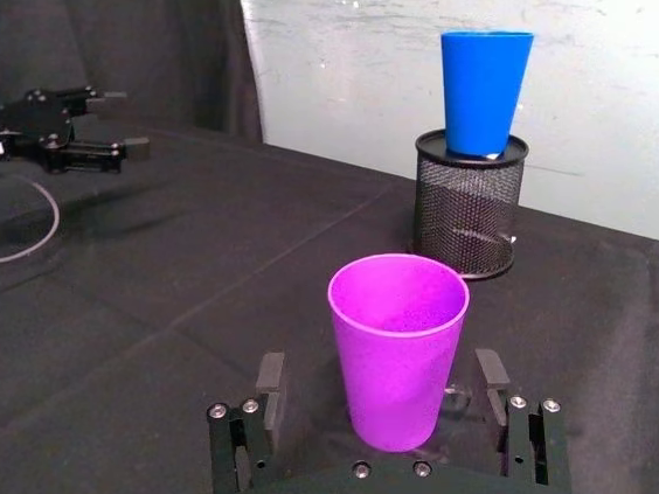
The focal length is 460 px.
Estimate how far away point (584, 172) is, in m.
0.69
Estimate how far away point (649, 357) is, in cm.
27.9
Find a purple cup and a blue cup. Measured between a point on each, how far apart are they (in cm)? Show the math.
Purple cup: pixel (400, 305), depth ≈ 24.5 cm
Blue cup: pixel (483, 62), depth ≈ 29.9 cm
Difference across the image ≈ 16.0 cm
Depth difference = 29.9 - 24.5 = 5.4 cm
Straight-line distance = √(difference across the image² + depth difference²) = √(16.0² + 5.4²) = 16.9 cm
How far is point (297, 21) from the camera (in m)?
0.94
